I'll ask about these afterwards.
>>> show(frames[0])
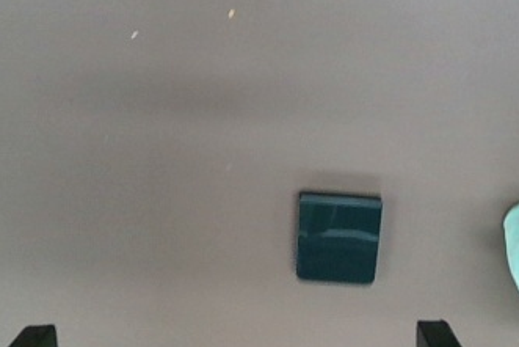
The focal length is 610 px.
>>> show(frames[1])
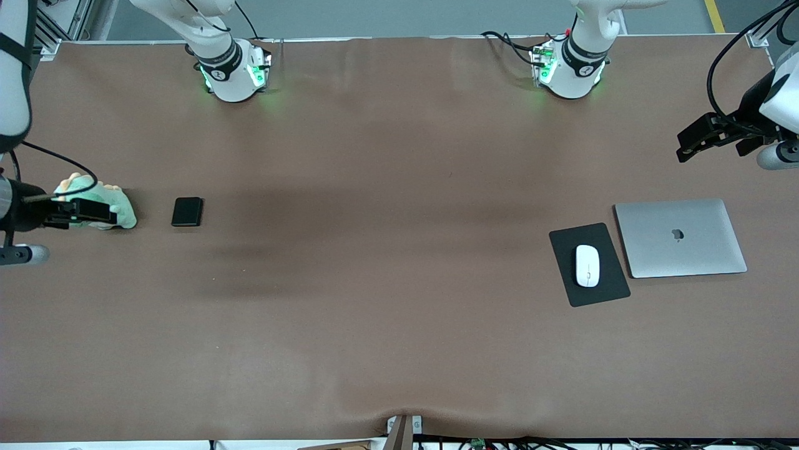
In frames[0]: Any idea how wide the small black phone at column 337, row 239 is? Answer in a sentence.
My estimate is 7.0 cm.
